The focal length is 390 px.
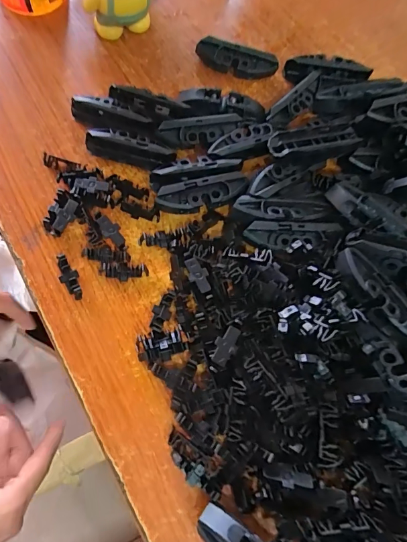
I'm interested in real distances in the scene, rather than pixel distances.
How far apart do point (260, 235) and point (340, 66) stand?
0.605 ft

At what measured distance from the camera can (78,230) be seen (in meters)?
0.28

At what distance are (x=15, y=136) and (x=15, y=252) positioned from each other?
10.2 centimetres

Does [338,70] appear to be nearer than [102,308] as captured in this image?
No

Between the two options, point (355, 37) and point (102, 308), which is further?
point (355, 37)

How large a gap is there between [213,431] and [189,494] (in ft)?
0.13

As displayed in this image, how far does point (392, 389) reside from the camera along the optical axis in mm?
286

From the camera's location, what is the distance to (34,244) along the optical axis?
269 mm

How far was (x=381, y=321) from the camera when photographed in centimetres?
28.8

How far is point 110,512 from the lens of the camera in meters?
0.75

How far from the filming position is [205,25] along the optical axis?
0.37 meters

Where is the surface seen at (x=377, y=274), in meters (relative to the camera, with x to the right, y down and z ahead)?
(0.106, -0.001, 0.290)

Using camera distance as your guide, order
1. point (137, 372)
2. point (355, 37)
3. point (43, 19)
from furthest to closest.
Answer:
1. point (355, 37)
2. point (43, 19)
3. point (137, 372)

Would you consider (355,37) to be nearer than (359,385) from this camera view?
No

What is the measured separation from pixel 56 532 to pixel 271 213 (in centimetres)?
74.9

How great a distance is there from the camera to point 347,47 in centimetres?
40.3

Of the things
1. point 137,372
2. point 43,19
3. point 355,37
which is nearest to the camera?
point 137,372

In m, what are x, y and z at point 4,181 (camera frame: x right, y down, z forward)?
(-0.160, -0.072, 0.275)

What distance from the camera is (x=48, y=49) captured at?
0.33m

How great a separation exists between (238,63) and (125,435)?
0.31 m

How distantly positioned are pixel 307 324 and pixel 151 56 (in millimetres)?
266

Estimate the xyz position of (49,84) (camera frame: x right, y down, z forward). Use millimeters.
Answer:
(-139, -168, 310)

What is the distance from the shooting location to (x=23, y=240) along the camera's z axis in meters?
0.27
